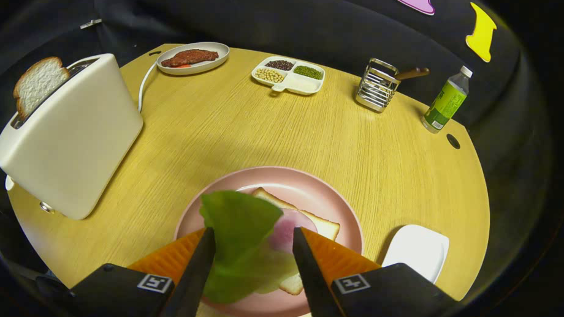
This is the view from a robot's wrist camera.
The photo places pixel (142, 196) at a depth of 0.21 m.
The camera sees pixel (198, 183) at a depth of 0.24 m.
Depth-wise, pixel (230, 55) exceeds pixel (189, 73) by 0.11 m.
